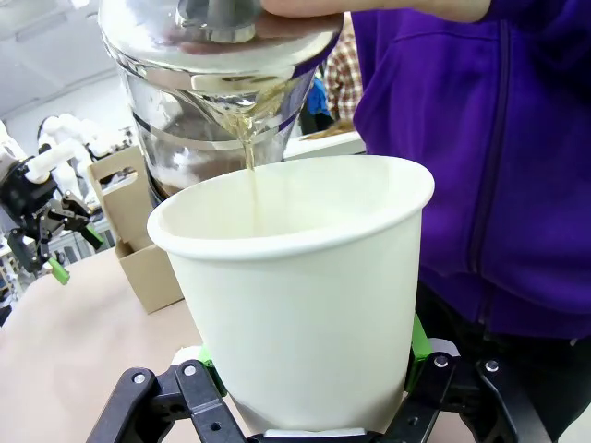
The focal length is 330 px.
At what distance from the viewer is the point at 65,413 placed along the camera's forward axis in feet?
0.851

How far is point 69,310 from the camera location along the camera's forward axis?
0.492 meters

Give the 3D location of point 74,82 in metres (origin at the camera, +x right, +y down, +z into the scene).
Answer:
(-3.844, -2.533, 4.524)

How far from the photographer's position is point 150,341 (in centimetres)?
37.3

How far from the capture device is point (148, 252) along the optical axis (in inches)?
16.40

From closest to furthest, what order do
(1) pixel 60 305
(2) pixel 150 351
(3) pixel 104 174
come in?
1. (2) pixel 150 351
2. (3) pixel 104 174
3. (1) pixel 60 305

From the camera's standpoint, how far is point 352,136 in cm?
165.8

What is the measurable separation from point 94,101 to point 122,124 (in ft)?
2.366

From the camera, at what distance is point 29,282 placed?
1757mm

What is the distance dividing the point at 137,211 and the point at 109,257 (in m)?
0.314

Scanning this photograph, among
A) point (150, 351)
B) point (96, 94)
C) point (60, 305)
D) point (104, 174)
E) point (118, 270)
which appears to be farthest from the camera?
point (96, 94)

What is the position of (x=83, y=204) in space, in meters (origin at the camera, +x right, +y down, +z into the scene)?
(-0.333, -0.038, 0.453)

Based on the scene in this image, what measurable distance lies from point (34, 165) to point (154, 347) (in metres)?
0.268

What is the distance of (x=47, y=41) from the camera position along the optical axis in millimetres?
2409

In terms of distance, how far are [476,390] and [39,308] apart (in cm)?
73.8

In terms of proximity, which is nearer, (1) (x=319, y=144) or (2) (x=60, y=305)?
(2) (x=60, y=305)

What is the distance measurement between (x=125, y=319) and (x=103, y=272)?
0.257 m

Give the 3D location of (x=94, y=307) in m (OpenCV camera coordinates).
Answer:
(-0.342, 0.134, 0.488)

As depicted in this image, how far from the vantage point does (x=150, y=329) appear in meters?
0.396

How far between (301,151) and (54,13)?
2652mm

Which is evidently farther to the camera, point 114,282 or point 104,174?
point 114,282

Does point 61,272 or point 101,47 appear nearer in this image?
point 61,272

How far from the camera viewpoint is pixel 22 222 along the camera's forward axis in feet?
1.136
